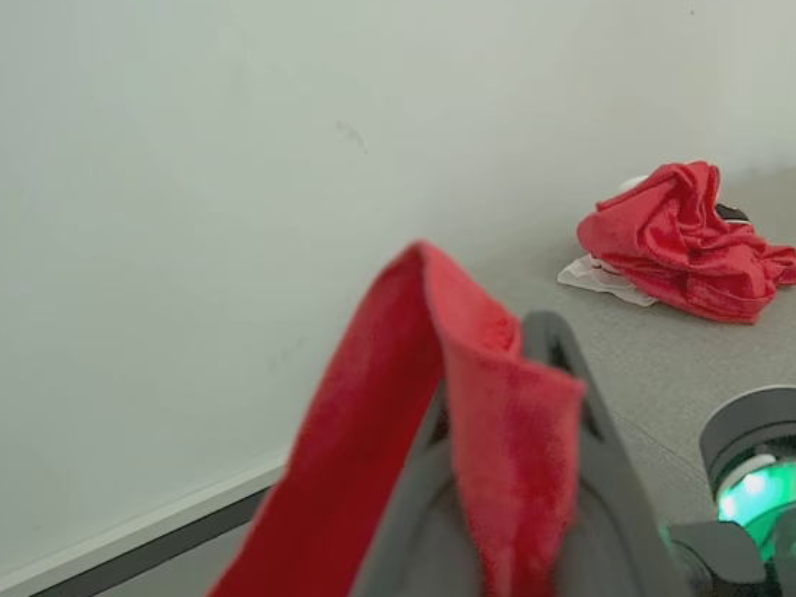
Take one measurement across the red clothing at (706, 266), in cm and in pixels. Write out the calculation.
True size ≈ 14.9 cm
Edges: (632, 189), (756, 317)
Size in pixels = √((756 - 632)² + (317 - 189)²) = 178 px
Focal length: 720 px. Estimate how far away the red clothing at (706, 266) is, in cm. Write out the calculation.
Distance = focal length × true size / size in pixels = 720 × 14.9 / 178 = 60.3 cm
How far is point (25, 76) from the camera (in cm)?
47.4
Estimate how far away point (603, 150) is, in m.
0.97
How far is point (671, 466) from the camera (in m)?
0.51
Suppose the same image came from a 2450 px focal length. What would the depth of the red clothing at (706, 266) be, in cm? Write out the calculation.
Distance = focal length × true size / size in pixels = 2450 × 14.9 / 178 = 205.1 cm
